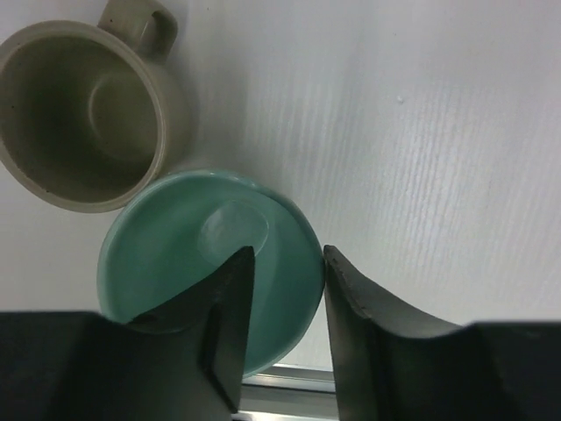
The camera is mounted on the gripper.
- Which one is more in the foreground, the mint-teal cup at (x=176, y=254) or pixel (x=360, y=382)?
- pixel (x=360, y=382)
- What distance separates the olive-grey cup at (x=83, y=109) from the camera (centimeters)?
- 16.0 cm
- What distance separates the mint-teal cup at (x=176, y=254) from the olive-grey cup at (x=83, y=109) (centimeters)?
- 8.1 cm
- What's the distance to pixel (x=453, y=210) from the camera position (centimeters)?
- 18.4 cm
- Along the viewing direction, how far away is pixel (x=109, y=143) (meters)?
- 0.169 m
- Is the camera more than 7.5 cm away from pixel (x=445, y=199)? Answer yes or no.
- yes
